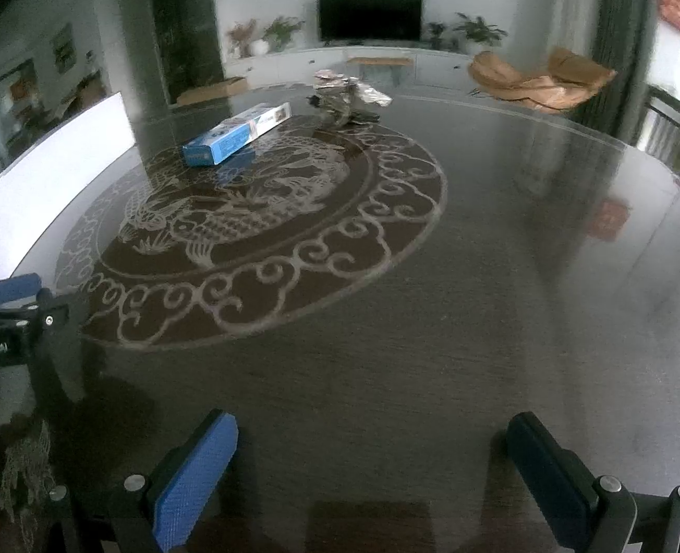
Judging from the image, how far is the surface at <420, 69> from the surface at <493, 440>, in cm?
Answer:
281.3 cm
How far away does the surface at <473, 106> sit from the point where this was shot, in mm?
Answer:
370 mm
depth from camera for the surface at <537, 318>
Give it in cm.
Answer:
12.4 cm
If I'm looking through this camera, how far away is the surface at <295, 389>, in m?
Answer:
0.111 m
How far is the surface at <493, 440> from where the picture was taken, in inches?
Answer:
3.5 in
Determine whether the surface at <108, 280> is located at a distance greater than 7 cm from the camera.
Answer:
yes
